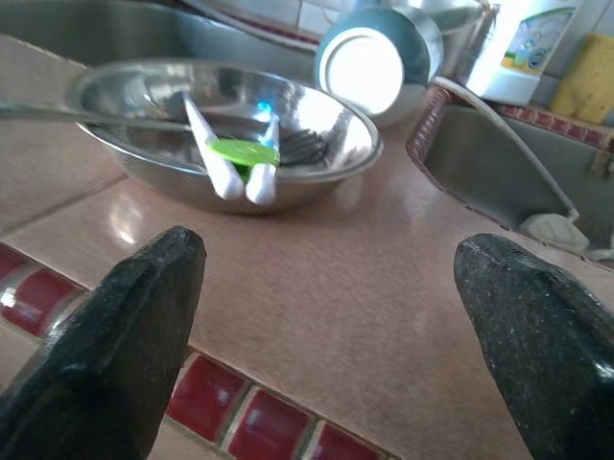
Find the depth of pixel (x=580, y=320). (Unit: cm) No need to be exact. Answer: The camera sees pixel (x=580, y=320) at a depth of 6cm.
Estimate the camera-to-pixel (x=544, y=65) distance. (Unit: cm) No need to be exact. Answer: The camera sees pixel (x=544, y=65) at a depth of 44cm.
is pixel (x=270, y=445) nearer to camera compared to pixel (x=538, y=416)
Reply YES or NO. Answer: NO
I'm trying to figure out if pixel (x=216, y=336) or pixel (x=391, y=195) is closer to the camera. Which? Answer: Between pixel (x=216, y=336) and pixel (x=391, y=195), the one more in the foreground is pixel (x=216, y=336).
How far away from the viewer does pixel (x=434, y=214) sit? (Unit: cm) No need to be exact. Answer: In camera coordinates, pixel (x=434, y=214) has a depth of 20cm.
